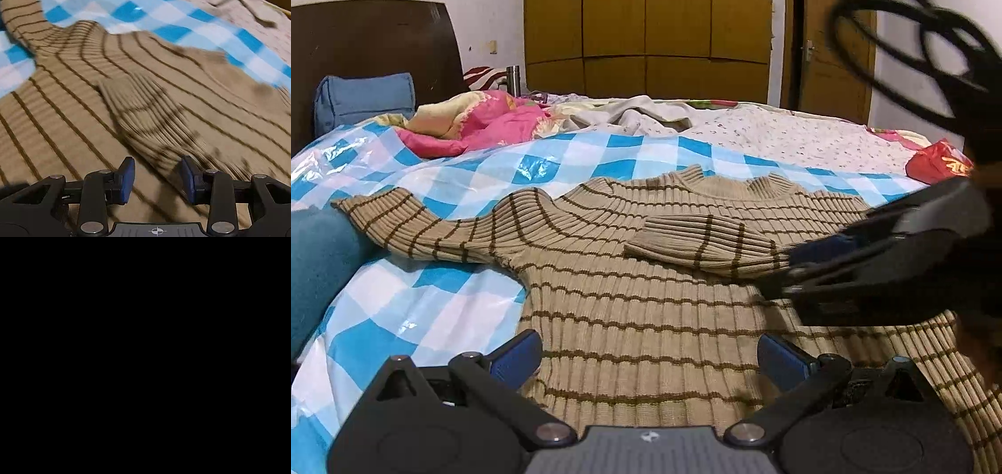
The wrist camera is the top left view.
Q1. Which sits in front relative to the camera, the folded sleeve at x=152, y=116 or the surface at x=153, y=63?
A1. the folded sleeve at x=152, y=116

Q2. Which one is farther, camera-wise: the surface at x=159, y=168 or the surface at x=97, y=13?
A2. the surface at x=97, y=13

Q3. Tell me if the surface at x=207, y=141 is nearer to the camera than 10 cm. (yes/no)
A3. no

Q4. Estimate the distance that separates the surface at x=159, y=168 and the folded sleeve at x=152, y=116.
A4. 5.5 cm

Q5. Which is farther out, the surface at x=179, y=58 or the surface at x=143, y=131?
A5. the surface at x=179, y=58

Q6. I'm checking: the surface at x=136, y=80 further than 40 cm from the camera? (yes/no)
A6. no

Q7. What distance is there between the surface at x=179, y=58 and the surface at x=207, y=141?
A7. 15.0 cm

